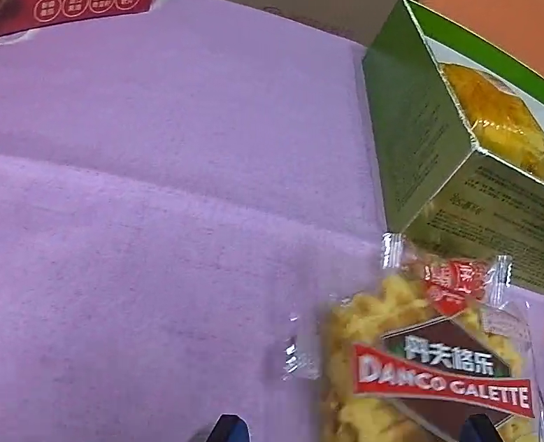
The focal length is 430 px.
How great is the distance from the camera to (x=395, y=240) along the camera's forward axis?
0.617ft

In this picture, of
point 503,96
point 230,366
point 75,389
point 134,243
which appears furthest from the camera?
point 503,96

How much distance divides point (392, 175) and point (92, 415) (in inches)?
7.10

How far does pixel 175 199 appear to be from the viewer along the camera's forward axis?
18.0 centimetres

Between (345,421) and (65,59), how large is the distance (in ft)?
0.795

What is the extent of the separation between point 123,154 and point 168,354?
0.319 ft

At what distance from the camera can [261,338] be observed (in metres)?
0.150

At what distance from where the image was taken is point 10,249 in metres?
0.142

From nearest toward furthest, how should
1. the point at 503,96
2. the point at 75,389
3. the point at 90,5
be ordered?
the point at 75,389 < the point at 503,96 < the point at 90,5

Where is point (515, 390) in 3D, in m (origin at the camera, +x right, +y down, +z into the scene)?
(0.090, 0.061, 0.132)

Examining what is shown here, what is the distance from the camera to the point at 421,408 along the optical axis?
0.118 metres

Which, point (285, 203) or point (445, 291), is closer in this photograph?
point (445, 291)

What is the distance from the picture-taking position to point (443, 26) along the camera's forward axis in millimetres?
308

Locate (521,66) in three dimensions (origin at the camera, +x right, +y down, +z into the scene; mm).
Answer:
(208, -149, 319)

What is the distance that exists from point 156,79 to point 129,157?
69mm

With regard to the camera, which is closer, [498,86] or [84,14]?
[498,86]

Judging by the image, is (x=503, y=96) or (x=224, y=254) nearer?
(x=224, y=254)

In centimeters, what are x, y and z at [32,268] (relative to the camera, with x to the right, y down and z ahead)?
(-8.8, 1.2, 14.0)

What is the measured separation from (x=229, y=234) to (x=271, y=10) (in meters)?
0.597

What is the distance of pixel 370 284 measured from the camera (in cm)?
18.2

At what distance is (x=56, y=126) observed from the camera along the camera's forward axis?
0.188 metres

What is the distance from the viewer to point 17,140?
17.6 centimetres

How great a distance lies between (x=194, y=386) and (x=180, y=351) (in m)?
0.013
